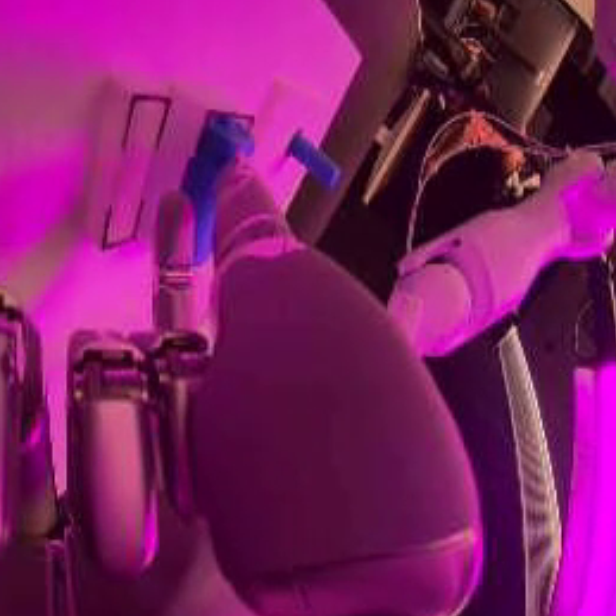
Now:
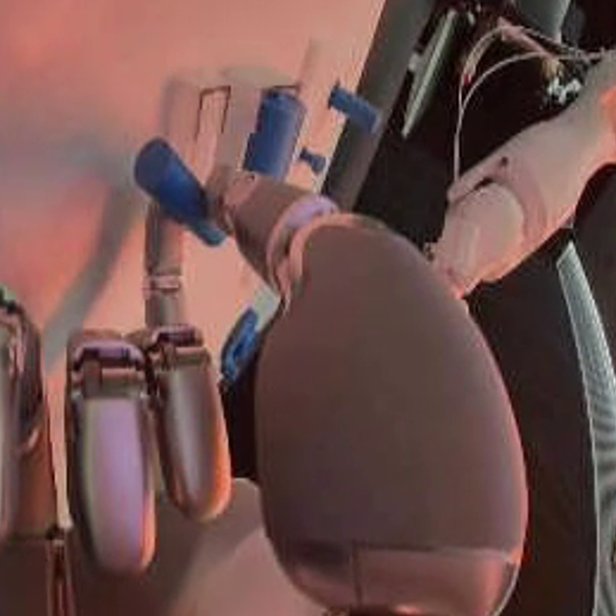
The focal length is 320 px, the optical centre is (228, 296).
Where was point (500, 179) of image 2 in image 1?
[451, 258]
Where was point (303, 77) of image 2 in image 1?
[262, 114]
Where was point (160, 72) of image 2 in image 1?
[95, 67]
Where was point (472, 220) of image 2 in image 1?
[419, 294]
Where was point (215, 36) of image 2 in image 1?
[165, 44]
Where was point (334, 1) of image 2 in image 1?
[306, 45]
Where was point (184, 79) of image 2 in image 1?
[119, 81]
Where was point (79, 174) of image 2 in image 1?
out of view
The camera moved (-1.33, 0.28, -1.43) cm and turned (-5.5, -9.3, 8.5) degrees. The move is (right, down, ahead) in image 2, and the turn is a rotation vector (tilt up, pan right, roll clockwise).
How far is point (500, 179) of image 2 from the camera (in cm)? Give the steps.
Same point in image 1: (451, 258)
Lens distortion: too large to triangulate
Depth ≈ 29.8 cm
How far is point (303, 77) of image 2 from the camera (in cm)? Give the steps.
Same point in image 1: (262, 114)
Lens distortion: too large to triangulate
Depth ≈ 19.1 cm
